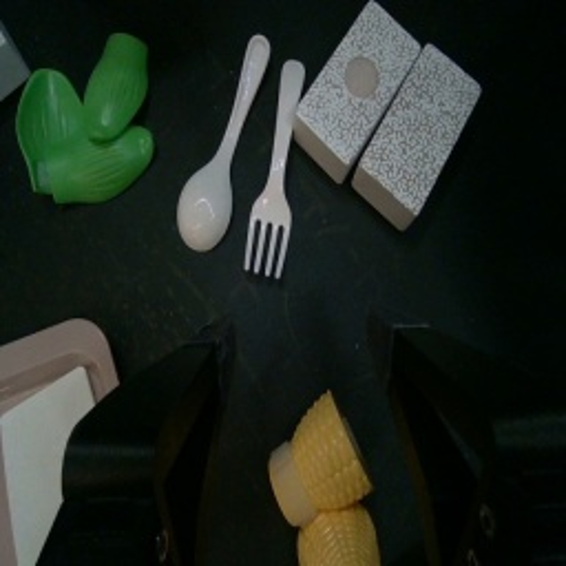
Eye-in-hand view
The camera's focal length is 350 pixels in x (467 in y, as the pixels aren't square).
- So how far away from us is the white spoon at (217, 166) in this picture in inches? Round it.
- 8 inches
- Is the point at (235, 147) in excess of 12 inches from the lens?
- no
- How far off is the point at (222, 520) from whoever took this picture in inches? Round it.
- 7 inches
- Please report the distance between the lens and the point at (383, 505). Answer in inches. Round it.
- 7 inches
